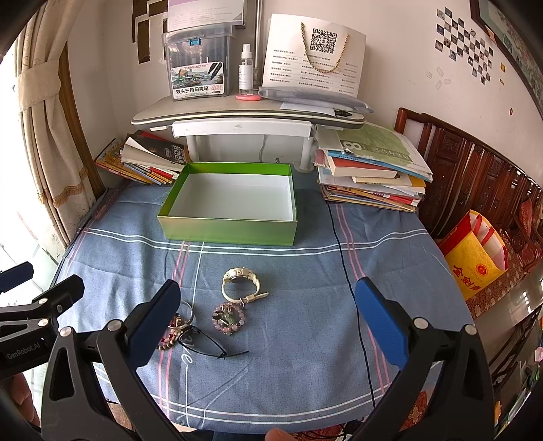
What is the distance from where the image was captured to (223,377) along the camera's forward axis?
24.4cm

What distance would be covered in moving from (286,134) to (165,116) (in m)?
0.226

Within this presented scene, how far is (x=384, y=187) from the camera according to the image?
0.462m

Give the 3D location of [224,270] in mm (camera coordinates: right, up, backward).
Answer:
(-84, -94, -385)

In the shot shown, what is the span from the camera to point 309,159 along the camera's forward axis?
61.4 cm

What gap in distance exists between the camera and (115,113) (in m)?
0.500

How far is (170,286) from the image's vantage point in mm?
95

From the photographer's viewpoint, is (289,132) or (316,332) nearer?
(316,332)

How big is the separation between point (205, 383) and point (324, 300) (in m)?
0.249

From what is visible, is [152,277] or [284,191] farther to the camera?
[284,191]

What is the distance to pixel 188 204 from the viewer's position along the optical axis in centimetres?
49.5

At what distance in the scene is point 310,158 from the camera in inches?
24.17

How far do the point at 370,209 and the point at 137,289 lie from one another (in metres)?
0.574

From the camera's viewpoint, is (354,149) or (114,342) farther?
(354,149)

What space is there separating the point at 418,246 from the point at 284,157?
0.505 metres

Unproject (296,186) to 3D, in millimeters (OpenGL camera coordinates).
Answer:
(76, 95, -579)

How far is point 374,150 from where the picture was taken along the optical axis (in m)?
0.417
